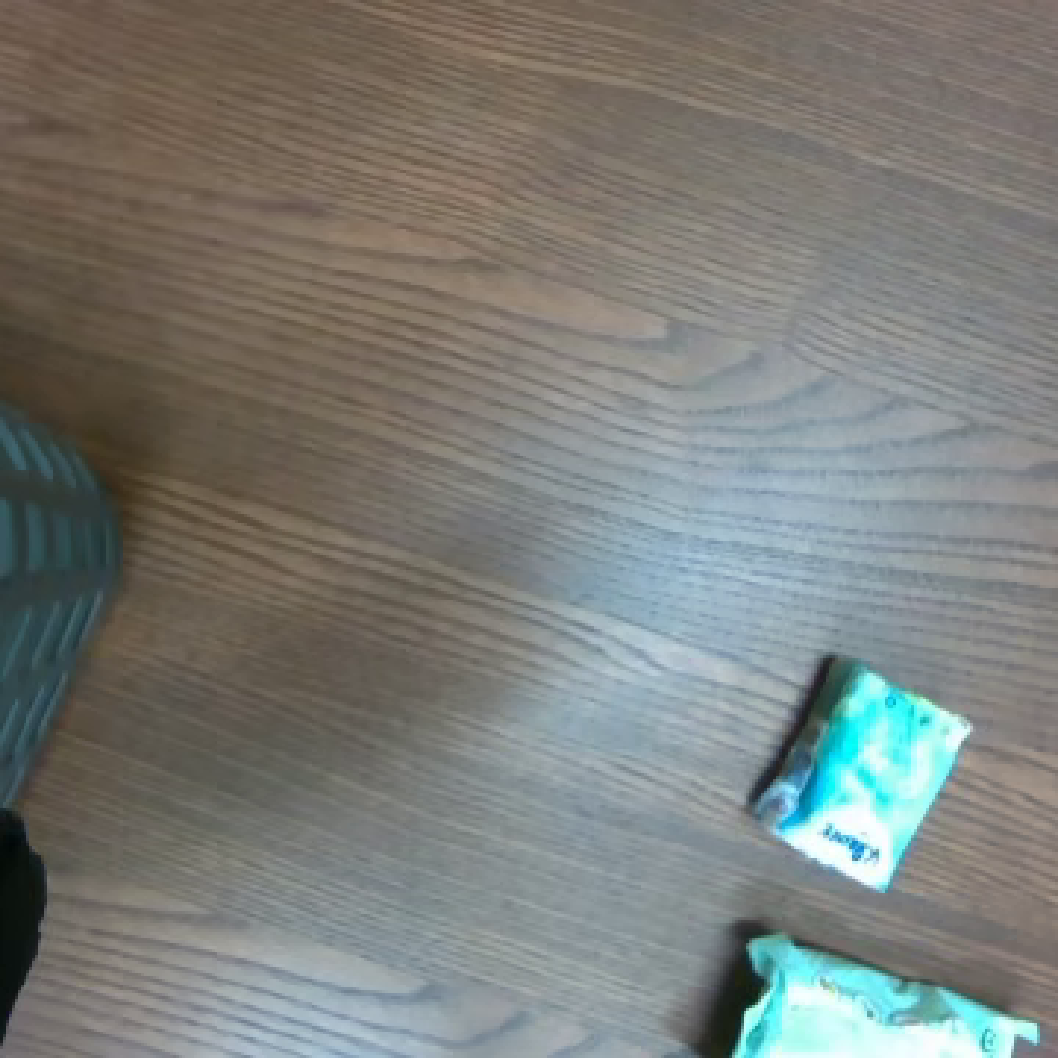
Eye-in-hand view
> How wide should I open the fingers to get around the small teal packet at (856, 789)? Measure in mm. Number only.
53
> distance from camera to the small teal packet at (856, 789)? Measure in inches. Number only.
13.9
